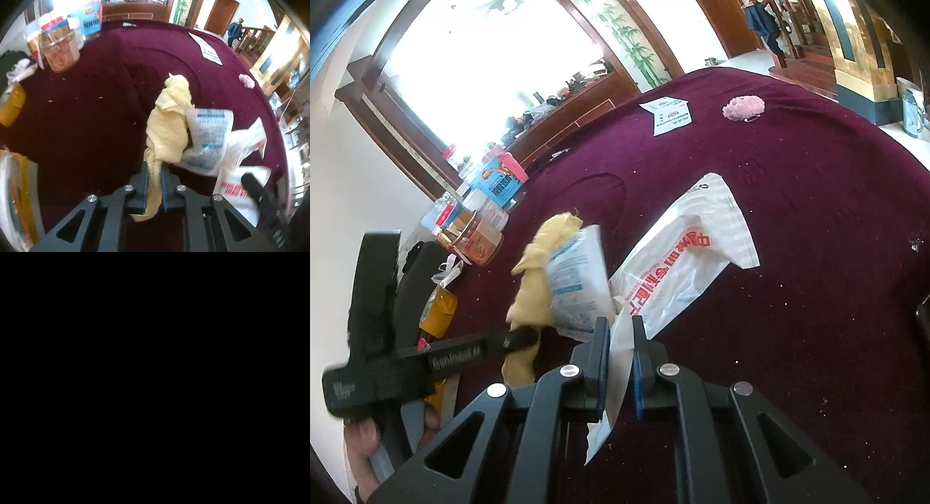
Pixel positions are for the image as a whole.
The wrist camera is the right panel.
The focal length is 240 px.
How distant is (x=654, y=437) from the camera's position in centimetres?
11.0

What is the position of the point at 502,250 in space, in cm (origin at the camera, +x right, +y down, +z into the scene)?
(-21.6, -2.0, 40.6)

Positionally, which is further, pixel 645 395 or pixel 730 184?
pixel 730 184

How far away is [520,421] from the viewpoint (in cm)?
6.0

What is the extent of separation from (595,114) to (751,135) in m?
1.020

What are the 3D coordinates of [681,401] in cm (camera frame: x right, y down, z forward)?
(1.9, 4.2, 6.1)

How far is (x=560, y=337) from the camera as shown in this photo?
197 millimetres

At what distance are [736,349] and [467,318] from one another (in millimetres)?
394

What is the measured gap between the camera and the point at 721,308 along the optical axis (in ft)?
0.450

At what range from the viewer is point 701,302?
0.484ft

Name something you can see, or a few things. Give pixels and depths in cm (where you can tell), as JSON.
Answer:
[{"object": "bright window", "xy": [484, 62]}, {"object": "pink fluffy ball", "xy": [743, 108], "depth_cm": 22.0}, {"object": "yellow cloth", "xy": [539, 271], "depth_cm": 20.2}]

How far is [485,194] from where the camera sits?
0.455 metres

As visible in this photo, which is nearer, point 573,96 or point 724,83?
point 724,83

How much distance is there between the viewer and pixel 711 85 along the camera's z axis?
364 millimetres

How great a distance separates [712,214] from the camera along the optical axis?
12.5 cm

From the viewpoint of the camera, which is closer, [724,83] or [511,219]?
[724,83]

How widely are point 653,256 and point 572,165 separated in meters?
0.390

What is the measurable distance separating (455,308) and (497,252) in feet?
0.510
